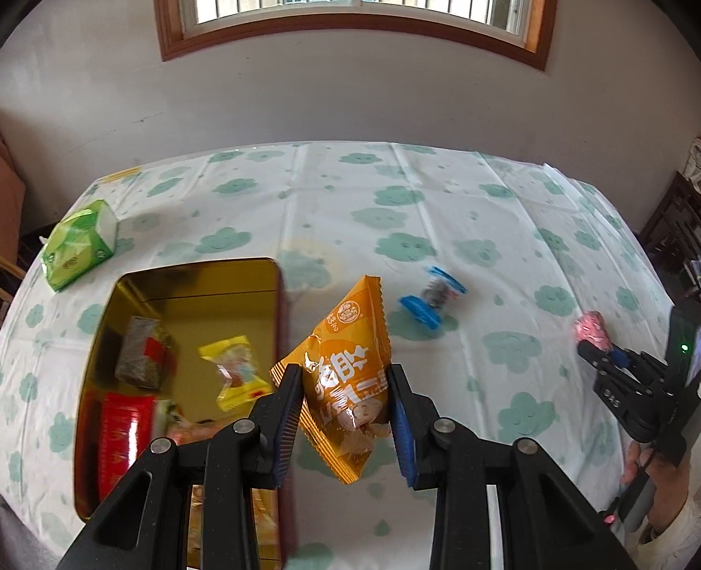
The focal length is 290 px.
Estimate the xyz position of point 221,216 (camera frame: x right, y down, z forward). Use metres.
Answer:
(-0.170, -0.093, 0.343)

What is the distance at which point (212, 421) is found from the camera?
0.586 ft

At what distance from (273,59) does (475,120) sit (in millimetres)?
839

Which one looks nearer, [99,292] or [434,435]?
[434,435]

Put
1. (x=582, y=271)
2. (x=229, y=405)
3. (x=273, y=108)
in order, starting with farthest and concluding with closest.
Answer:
(x=273, y=108)
(x=582, y=271)
(x=229, y=405)

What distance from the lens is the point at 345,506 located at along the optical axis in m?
0.16

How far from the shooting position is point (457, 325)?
25.4cm

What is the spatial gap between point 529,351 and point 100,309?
0.48 m

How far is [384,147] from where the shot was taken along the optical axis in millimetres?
474

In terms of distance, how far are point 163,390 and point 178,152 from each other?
4.168 ft

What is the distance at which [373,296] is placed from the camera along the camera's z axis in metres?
0.12

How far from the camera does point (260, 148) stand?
1.540 ft

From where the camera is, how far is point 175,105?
86.8 centimetres

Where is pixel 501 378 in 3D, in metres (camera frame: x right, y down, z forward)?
(0.136, 0.082, 0.221)

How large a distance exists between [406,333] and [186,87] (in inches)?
49.73

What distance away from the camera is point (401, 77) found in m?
0.86

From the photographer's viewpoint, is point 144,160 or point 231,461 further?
point 144,160

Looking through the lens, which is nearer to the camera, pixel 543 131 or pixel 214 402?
pixel 214 402

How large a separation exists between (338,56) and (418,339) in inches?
41.60

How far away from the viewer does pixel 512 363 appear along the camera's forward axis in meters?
0.23

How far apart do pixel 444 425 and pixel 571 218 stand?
1.690ft

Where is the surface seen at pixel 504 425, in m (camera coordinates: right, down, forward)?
(0.131, 0.116, 0.194)

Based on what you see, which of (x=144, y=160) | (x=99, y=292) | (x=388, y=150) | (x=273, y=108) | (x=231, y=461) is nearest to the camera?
(x=231, y=461)
